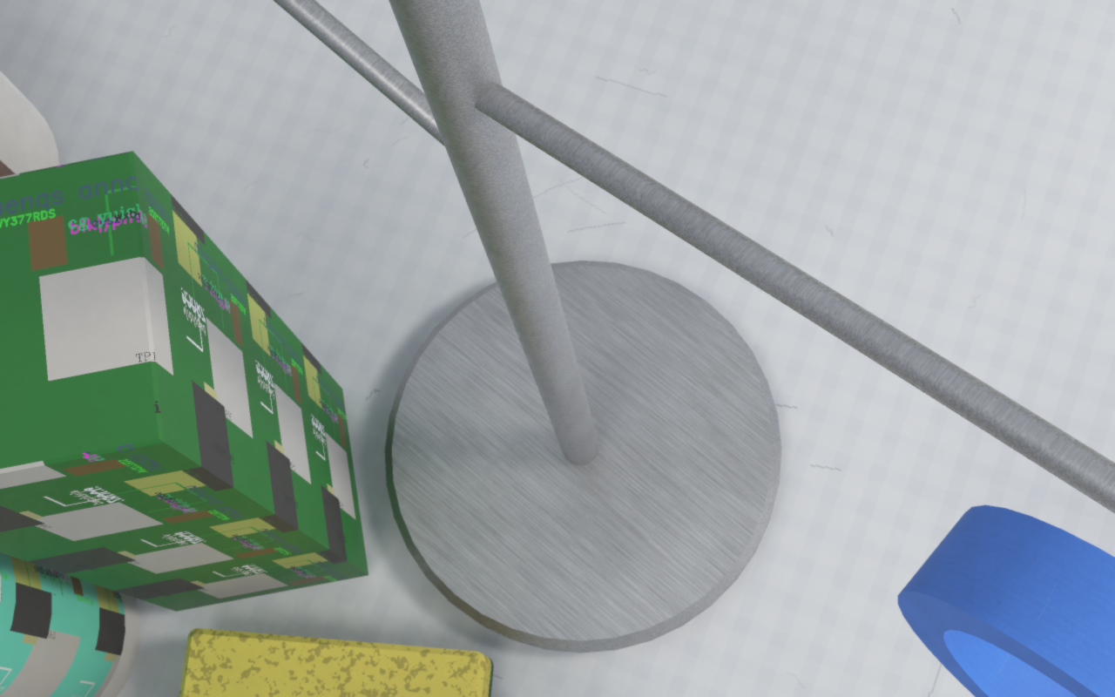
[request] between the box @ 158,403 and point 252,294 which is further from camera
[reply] point 252,294
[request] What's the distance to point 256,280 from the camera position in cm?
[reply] ~56 centimeters
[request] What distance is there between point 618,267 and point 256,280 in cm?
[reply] ~13 centimeters
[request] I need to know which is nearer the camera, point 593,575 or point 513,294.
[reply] point 513,294
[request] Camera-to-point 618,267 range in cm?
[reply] ~54 centimeters
